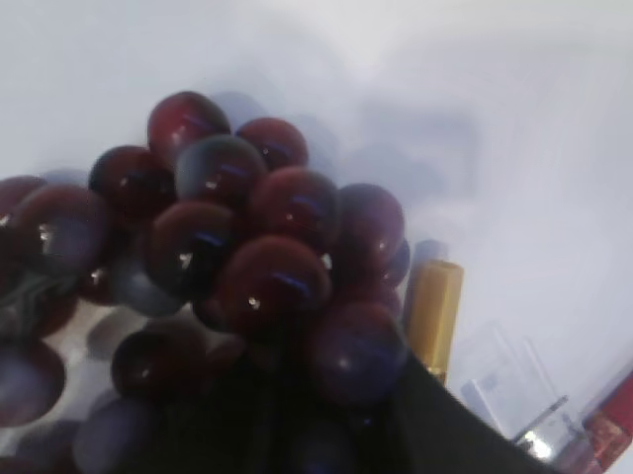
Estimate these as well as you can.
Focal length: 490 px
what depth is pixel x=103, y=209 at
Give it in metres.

0.101

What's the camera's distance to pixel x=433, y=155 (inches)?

5.7

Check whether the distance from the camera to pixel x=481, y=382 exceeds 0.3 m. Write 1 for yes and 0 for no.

0

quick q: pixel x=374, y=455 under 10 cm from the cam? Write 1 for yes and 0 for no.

1

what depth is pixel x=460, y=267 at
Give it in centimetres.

14.4

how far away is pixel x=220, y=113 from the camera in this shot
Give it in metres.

0.117

